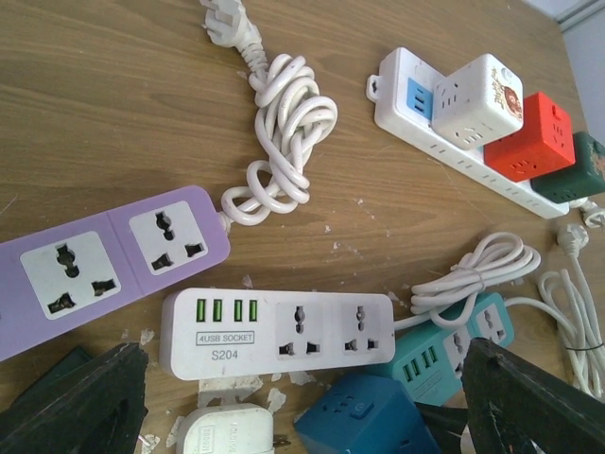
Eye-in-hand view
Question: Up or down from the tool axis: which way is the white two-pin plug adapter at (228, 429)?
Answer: down

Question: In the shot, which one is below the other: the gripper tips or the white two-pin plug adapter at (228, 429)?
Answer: the white two-pin plug adapter at (228, 429)

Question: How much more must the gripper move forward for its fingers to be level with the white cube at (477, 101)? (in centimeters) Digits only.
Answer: 25.0

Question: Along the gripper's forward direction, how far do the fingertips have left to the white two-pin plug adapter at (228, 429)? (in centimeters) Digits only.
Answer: 7.0

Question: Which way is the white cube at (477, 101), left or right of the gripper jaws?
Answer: right

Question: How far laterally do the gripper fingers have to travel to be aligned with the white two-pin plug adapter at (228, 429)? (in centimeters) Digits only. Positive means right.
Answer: -4.2

